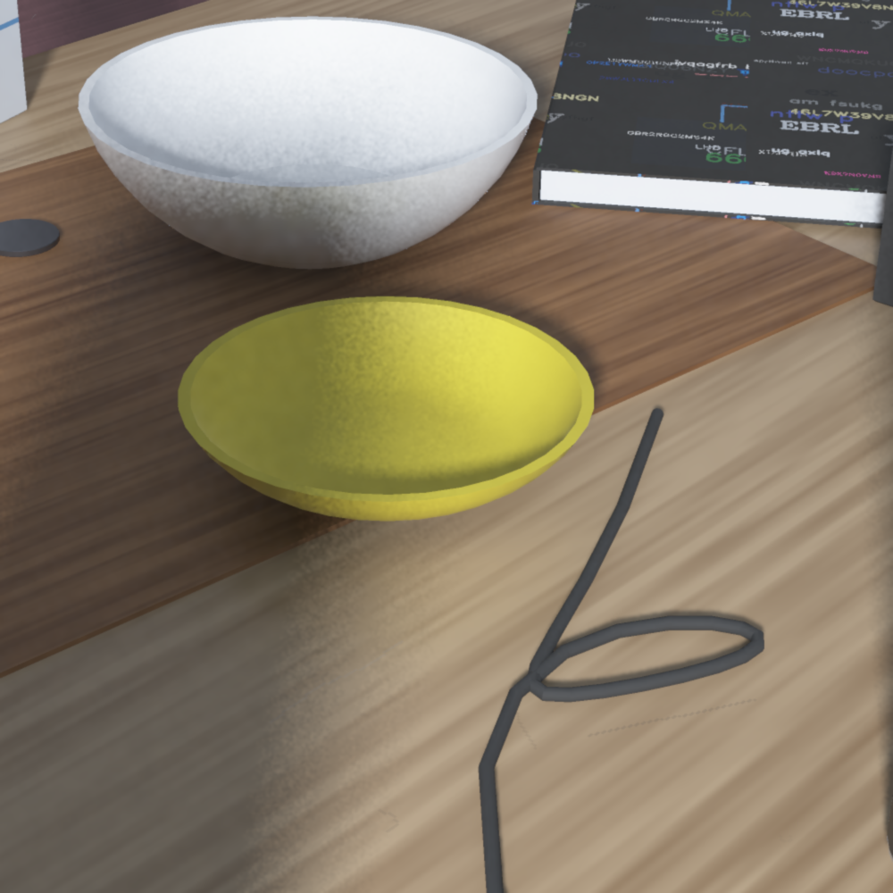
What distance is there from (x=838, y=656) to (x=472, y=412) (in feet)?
0.405

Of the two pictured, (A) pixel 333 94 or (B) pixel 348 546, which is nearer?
(B) pixel 348 546

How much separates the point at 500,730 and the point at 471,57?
289 mm

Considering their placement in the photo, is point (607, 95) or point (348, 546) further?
point (607, 95)

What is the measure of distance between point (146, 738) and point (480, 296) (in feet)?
0.696

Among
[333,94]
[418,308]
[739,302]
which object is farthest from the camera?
[333,94]

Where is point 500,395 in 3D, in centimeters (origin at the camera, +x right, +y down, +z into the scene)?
(1.4, -1.3, 53.9)

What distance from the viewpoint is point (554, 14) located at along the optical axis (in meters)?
0.813

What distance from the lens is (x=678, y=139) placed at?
67.2cm

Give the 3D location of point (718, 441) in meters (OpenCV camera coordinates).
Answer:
(0.069, -0.001, 0.538)

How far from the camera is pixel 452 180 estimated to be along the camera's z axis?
581 millimetres

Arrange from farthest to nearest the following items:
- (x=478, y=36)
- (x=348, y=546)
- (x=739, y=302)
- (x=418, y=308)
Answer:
(x=478, y=36) → (x=739, y=302) → (x=418, y=308) → (x=348, y=546)

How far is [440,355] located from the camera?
0.551 meters

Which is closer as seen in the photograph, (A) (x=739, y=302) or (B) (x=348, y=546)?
(B) (x=348, y=546)

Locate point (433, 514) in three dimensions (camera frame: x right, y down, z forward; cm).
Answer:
(-0.3, 1.6, 48.2)

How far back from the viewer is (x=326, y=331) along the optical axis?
1.810ft

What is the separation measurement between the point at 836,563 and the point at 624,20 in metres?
0.332

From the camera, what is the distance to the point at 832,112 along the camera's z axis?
0.693 meters

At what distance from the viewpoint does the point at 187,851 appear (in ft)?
1.322

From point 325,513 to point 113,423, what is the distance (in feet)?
0.267

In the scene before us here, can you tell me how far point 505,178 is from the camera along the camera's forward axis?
675mm

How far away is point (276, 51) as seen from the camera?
0.676m

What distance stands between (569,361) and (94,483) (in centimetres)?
12.1
